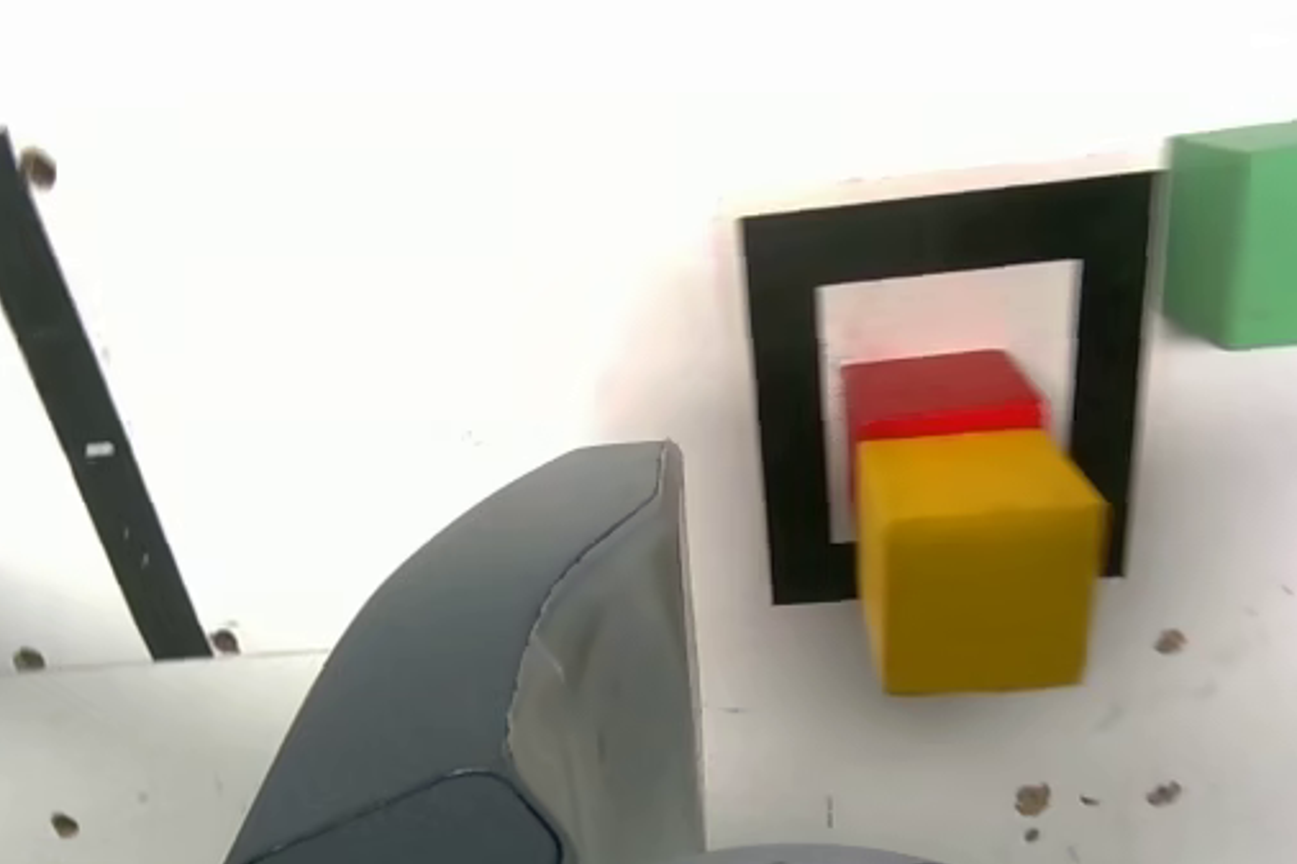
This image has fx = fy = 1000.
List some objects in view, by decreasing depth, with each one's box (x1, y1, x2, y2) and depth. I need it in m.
red cube: [841, 349, 1046, 472]; 0.223 m
yellow cube: [856, 431, 1107, 695]; 0.186 m

